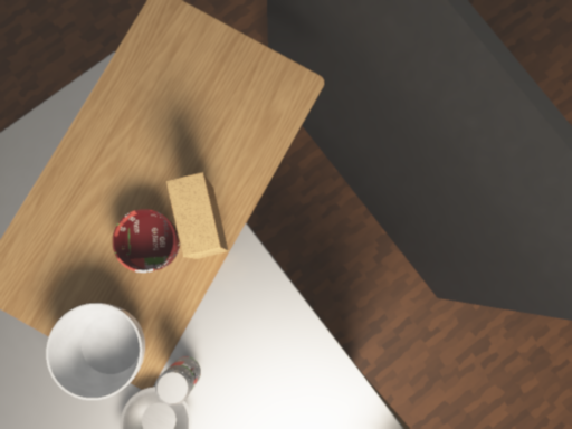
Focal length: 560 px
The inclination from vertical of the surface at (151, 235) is 90 degrees.
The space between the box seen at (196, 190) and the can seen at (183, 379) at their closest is 16.9 centimetres.
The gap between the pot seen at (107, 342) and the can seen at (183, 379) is 3.8 centimetres.
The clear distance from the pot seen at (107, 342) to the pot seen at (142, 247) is 6.3 centimetres.
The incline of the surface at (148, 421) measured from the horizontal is 1 degree.
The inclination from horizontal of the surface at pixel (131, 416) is 41 degrees.
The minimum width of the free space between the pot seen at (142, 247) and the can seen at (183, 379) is 15.4 centimetres.
